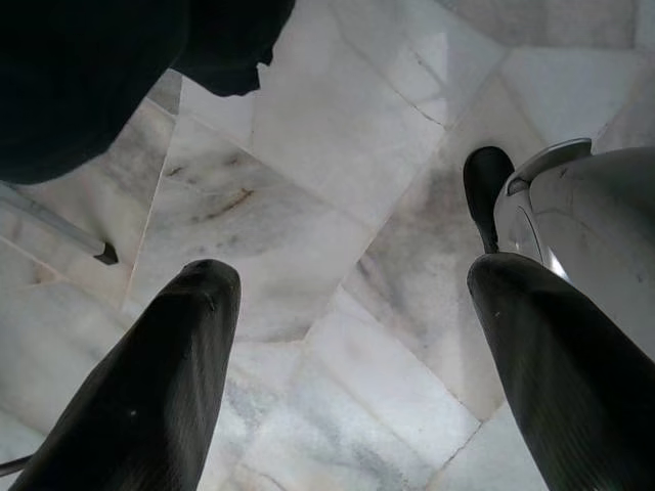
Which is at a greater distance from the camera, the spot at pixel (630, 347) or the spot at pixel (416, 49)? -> spot at pixel (416, 49)
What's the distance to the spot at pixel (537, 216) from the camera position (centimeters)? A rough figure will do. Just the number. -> 28
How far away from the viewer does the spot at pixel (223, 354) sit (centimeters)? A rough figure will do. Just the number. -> 9
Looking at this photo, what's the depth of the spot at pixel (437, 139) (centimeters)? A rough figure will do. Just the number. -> 59
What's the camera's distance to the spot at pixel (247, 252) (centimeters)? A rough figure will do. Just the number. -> 66
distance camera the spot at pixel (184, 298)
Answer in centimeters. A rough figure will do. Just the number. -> 7
